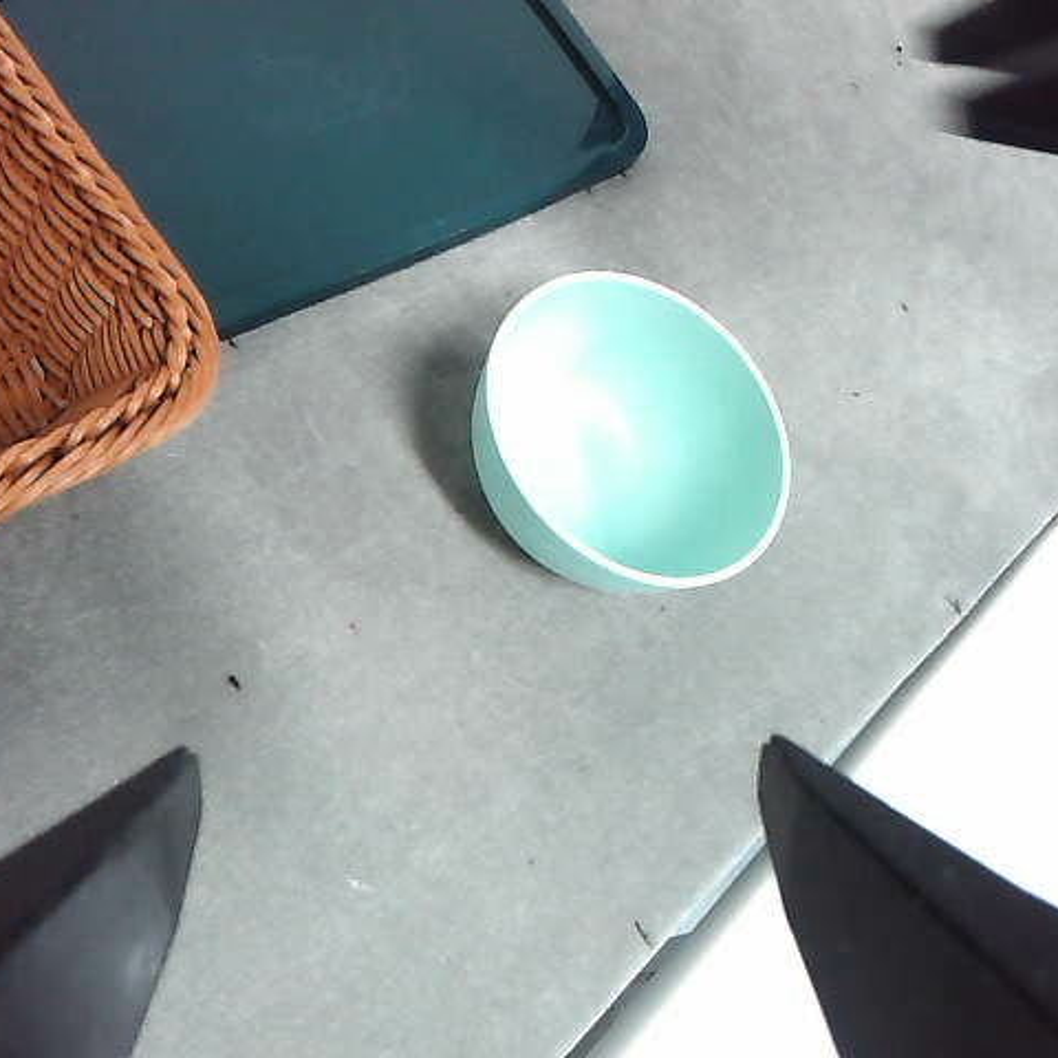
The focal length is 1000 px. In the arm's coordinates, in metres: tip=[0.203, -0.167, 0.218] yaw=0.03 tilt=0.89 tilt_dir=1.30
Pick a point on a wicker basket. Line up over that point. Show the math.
Wicker basket: pixel (47, 331)
Going straight down, the gripper lands at: (254, 933)
Error right in the image ~ -0.084 m
Error up in the image ~ 0.169 m
Image right, in the arm's axes = (cos(yaw), sin(yaw)) = (cos(0.03), sin(0.03)) = (1.000, 0.030)
Image up, in the arm's axes = (-sin(yaw), cos(yaw)) = (-0.030, 1.000)
Move = error right * image right + error up * image up = -0.084 * (1.000, 0.030) + 0.169 * (-0.030, 1.000) = (-0.089, 0.166) m
Target = tip + move = (0.203, -0.167) + (-0.089, 0.166) = (0.114, -0.001) m
Length of the move = sqrt((-0.089)**2 + 0.166**2) = 0.188 m
Lined up before the move (within 0.02 m)? 0.188 >= 0.02, so no
